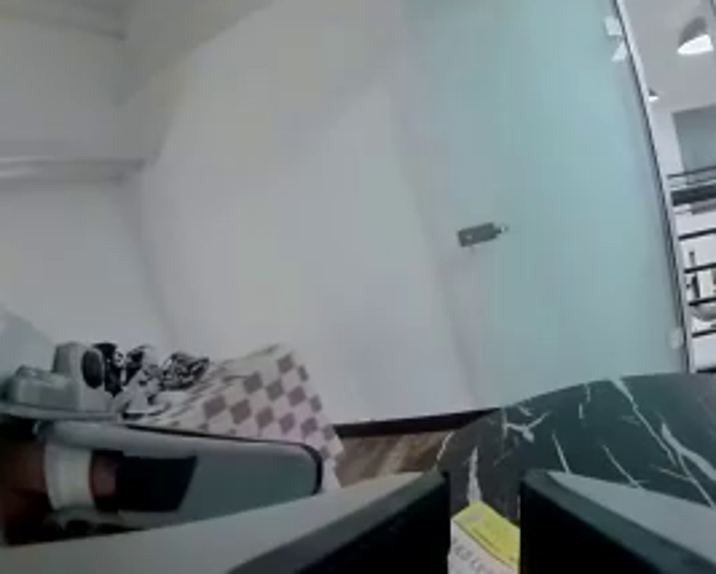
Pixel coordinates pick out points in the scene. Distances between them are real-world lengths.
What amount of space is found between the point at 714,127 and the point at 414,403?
2653mm

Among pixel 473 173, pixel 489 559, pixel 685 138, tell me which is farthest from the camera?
pixel 685 138

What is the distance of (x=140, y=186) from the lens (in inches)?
106.96

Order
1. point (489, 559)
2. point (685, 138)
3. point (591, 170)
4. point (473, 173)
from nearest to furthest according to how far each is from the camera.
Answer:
point (489, 559), point (591, 170), point (473, 173), point (685, 138)

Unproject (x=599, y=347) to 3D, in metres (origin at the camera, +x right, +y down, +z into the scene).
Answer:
(1.045, 0.281, 1.563)

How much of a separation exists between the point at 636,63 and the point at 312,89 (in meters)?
1.501

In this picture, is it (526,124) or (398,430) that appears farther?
(398,430)

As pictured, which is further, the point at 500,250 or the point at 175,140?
the point at 175,140

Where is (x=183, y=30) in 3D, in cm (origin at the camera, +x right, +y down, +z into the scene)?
(-116.5, -153.7, 233.9)

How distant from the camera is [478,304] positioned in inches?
69.82

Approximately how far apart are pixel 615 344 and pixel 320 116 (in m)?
1.762

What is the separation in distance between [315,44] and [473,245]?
1271 mm

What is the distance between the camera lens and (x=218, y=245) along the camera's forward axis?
96.51 inches

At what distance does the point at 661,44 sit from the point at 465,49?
194.1 centimetres

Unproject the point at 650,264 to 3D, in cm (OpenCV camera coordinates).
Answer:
(119.9, -9.4, 139.1)

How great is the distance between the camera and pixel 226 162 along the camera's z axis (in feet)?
7.558

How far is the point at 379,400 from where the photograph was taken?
2154 mm

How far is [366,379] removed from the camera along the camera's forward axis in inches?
85.05

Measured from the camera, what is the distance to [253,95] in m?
2.135

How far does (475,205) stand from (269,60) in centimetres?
134.7

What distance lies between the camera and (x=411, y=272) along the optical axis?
6.210 feet

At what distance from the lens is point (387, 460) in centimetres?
202.8

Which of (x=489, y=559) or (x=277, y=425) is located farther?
(x=277, y=425)
